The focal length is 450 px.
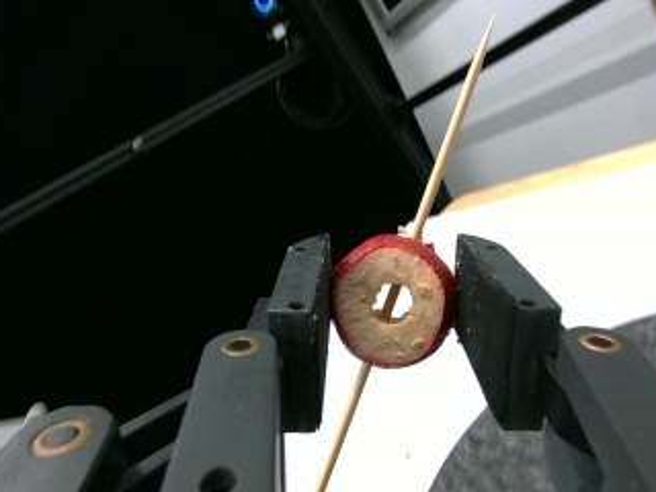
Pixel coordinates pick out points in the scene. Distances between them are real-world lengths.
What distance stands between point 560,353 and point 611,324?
0.648 ft

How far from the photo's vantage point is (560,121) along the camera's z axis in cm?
138.9

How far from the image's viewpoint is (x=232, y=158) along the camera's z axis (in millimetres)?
1333

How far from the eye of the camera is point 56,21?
3.765 ft

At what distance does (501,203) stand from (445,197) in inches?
49.16

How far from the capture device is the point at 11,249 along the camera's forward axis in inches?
41.07

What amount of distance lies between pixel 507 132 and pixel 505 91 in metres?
0.143

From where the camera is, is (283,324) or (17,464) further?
(283,324)

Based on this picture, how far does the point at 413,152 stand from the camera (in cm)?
150.7

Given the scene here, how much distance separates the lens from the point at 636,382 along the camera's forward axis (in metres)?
0.056

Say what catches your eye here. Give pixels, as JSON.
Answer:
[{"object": "skewer", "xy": [454, 128]}]

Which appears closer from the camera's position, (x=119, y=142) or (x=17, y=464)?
(x=17, y=464)

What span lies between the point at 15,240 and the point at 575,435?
1231mm

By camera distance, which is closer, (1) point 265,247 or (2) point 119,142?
(2) point 119,142

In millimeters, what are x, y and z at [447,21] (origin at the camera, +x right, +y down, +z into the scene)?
(391, -728, 1415)

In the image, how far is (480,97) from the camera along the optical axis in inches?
60.08

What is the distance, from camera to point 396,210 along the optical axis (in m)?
1.618

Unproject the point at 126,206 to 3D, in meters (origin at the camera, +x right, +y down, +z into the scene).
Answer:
(-0.515, -0.103, 1.173)
